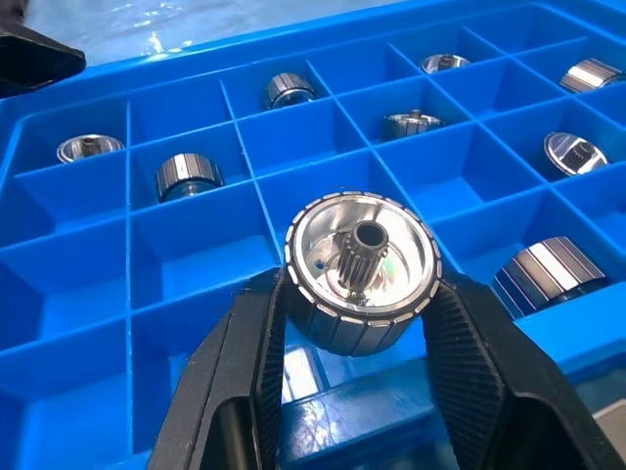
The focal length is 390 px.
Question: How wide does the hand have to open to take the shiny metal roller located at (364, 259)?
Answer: It's about 3.4 cm across.

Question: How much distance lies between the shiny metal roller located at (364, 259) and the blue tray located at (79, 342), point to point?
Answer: They're about 10.3 cm apart.

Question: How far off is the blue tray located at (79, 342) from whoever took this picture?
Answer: About 12.6 cm from the camera.

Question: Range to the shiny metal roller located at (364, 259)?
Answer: Roughly 8.1 cm from the viewpoint.

